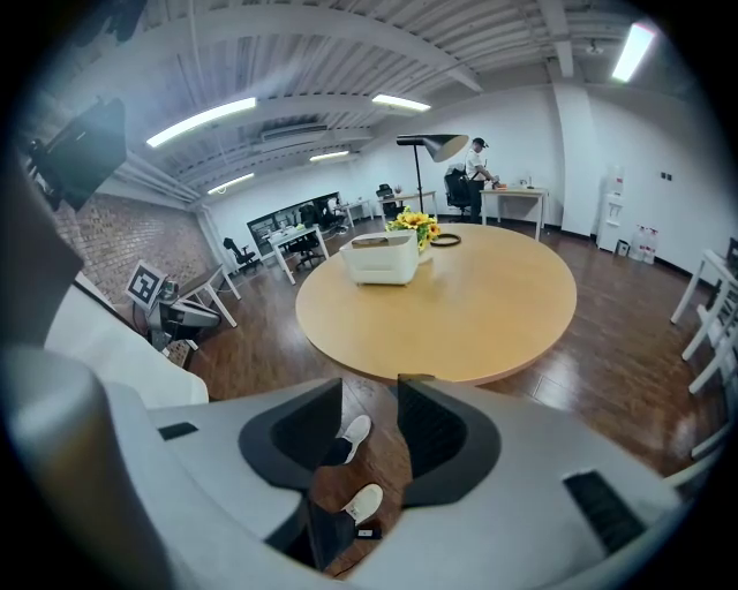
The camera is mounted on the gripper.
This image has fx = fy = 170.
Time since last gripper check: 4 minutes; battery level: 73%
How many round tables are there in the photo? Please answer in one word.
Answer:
One
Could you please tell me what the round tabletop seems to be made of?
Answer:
The round tabletop seems to be made of wood or a wood-look material.
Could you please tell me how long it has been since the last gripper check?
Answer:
It has been 4 minutes since the last gripper check.
distance from camera to the box seen at (379, 256)?
Answer:
17.5 in
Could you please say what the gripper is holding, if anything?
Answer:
Nothing, it is empty
